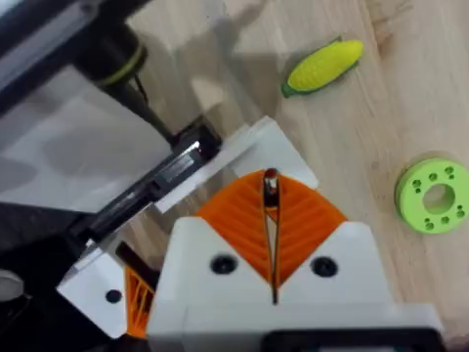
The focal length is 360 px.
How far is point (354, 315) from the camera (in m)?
0.106
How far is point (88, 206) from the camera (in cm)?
19.1
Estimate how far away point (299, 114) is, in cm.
39.2
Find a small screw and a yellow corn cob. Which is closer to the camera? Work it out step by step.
Small screw: at (270, 181), depth ~ 18.7 cm
Yellow corn cob: at (323, 66), depth ~ 35.2 cm
Depths: 18.7 < 35.2
Closer: small screw
